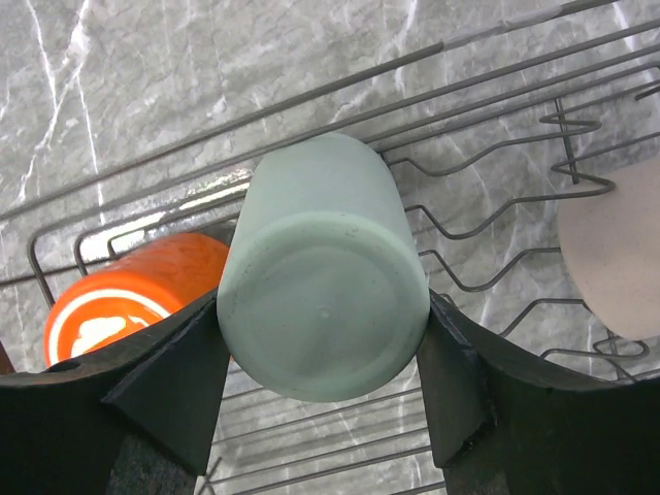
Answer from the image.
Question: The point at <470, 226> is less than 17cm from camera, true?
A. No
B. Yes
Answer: A

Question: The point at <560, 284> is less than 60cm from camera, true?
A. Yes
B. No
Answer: A

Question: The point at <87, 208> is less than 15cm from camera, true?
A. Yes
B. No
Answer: B

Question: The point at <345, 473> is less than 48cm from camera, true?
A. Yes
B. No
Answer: A

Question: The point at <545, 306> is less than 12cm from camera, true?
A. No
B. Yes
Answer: A

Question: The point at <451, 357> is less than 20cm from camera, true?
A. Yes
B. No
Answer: A

